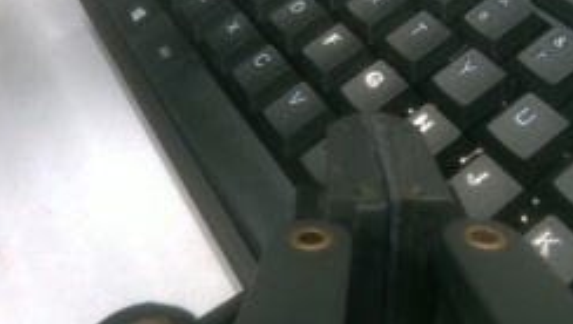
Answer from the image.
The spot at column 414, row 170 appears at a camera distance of 0.08 meters.
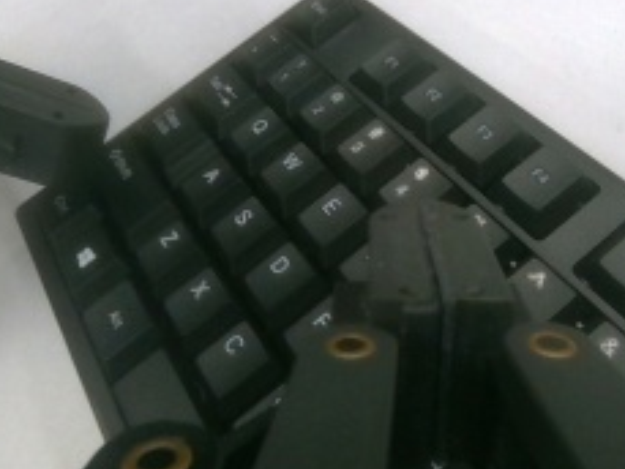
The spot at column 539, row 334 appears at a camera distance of 0.07 meters.
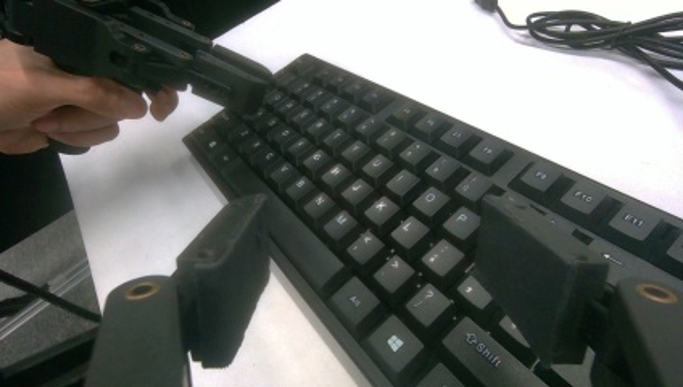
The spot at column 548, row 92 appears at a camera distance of 0.22 meters.
